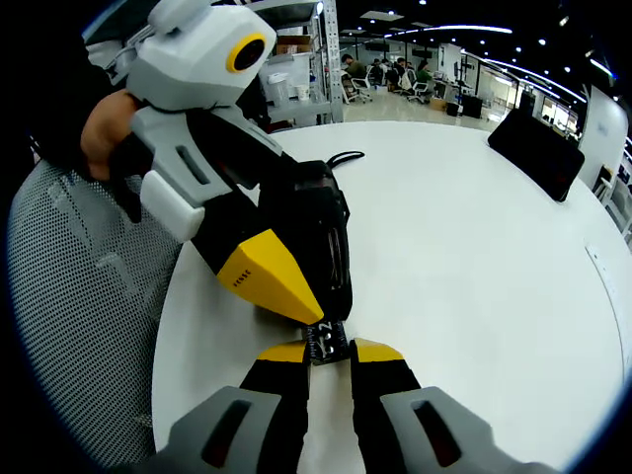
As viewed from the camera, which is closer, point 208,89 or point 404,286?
point 208,89

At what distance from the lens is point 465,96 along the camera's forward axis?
2.689m

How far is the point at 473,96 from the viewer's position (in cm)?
273.8

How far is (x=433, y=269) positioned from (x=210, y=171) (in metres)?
0.167

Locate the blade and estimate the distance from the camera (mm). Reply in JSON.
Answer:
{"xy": [325, 341], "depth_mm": 110}

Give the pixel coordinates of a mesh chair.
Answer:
(80, 327)

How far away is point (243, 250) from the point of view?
75mm

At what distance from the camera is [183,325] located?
0.441ft

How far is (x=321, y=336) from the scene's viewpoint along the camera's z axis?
0.111 metres

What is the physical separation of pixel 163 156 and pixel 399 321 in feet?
0.535

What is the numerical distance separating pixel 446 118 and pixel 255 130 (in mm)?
3991

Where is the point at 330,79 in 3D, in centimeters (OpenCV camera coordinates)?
(2.6, -68.5, 68.3)

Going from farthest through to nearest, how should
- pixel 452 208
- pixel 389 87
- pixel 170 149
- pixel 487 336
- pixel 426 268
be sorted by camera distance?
pixel 389 87
pixel 452 208
pixel 426 268
pixel 487 336
pixel 170 149

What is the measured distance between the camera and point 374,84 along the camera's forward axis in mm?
3653

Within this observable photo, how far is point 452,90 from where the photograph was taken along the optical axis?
9.159 feet

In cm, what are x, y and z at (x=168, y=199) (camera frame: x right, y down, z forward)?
(-6.2, -1.7, 6.5)

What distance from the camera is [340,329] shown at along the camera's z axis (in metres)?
0.116

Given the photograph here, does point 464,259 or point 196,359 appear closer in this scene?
point 196,359
